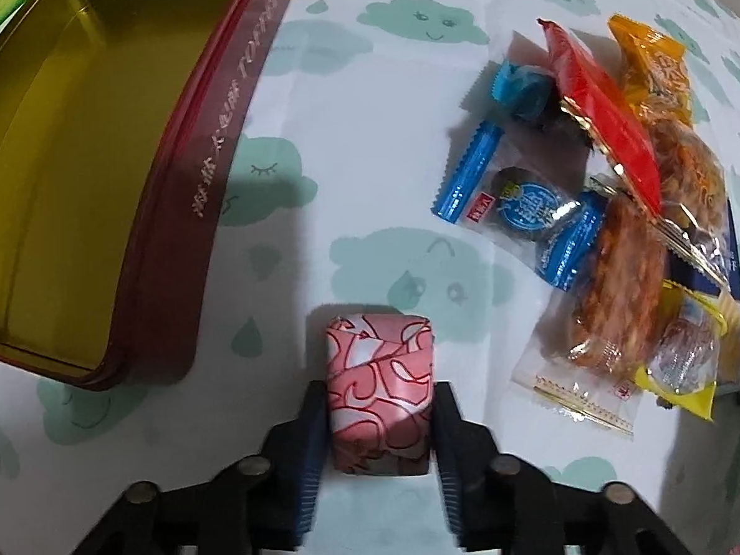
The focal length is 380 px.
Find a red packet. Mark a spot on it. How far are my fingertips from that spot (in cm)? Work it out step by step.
Where the fingertips would meet: at (380, 395), depth ≈ 13.1 cm
Red packet: at (381, 382), depth ≈ 11.0 cm
Ahead = object depth - fingertip depth = 11.0 - 13.1 = -2.1 cm
Right of the fingertips ≈ 0.0 cm
Down from the fingertips ≈ -0.9 cm
Total distance = √(ahead² + right² + down²) = √((-2.1)² + 0.0² + (-0.9)²) = 2.3 cm
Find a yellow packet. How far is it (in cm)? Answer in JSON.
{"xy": [654, 72], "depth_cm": 14.8}
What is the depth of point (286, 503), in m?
0.07
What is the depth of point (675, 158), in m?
0.13
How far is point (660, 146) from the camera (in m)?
0.14
